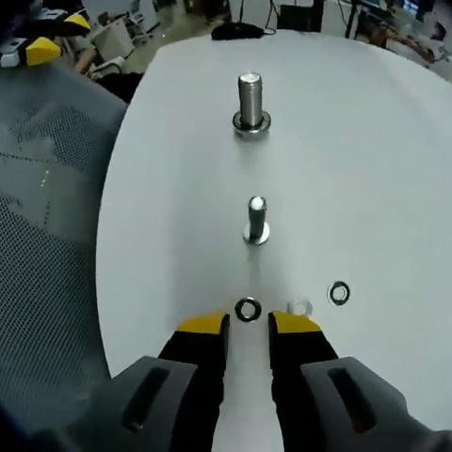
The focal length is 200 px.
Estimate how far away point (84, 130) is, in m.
0.186
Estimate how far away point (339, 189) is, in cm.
16.6
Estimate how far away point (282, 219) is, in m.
0.161
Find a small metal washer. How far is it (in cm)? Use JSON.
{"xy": [250, 300], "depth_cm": 14.4}
